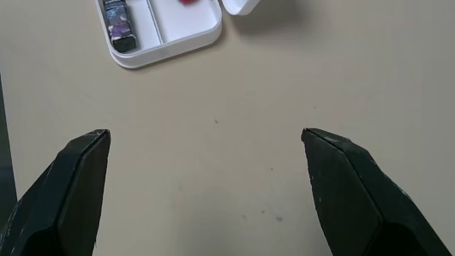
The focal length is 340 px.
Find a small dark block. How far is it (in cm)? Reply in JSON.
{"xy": [118, 22], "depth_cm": 24.6}
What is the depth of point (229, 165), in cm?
22.6
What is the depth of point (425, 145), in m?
0.220
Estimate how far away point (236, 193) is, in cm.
22.0
